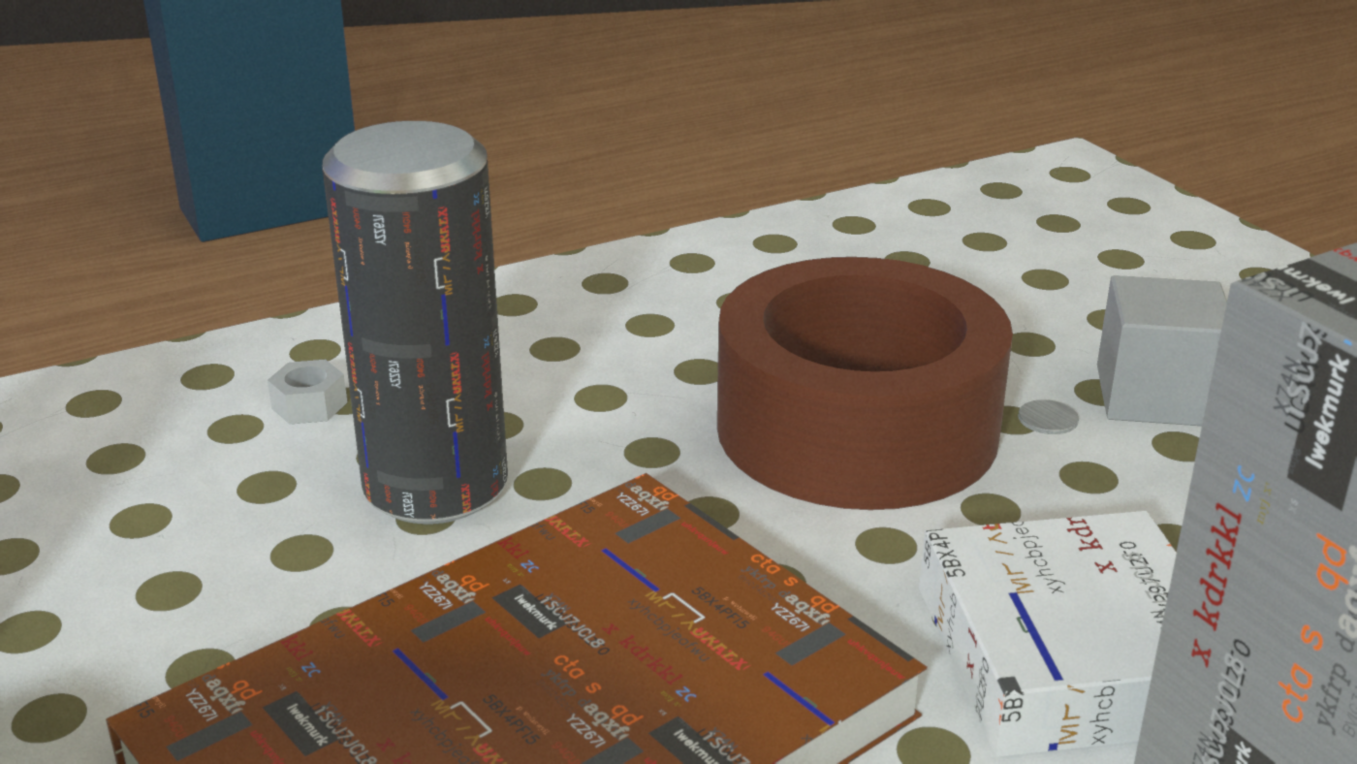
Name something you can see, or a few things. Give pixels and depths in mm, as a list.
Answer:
- coin (1048,417): 617 mm

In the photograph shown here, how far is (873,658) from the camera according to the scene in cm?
46.6

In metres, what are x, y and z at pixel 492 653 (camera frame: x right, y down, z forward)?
(-0.055, 0.081, 0.468)

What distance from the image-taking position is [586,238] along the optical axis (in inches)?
99.59

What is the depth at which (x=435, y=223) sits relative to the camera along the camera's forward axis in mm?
497

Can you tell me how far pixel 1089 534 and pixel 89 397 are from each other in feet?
1.288

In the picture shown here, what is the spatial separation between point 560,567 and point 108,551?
0.540ft

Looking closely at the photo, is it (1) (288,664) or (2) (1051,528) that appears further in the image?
(2) (1051,528)

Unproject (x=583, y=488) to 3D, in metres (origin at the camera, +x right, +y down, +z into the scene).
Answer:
(-0.035, 0.039, 0.578)

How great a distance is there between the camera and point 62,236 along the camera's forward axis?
253.3 cm

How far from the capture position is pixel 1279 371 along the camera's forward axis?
0.347 m

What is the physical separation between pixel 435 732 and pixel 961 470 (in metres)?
0.225

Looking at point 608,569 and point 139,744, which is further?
point 608,569

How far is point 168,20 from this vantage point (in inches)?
91.60

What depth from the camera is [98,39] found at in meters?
3.372

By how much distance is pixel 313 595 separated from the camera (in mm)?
523

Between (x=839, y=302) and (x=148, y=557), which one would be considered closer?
(x=148, y=557)

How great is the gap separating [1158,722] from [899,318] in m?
0.244
